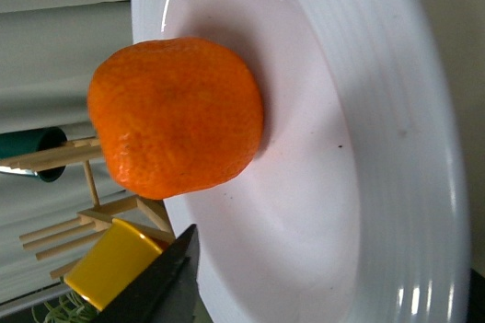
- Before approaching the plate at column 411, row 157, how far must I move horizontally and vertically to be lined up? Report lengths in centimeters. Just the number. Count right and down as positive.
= (1.9, -3.5)
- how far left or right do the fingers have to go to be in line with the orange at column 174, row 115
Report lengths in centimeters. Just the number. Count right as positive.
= -3.9
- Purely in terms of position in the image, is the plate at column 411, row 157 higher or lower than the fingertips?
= higher
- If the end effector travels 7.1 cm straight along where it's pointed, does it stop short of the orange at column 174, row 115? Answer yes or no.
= no
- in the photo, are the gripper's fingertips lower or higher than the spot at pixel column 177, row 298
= higher
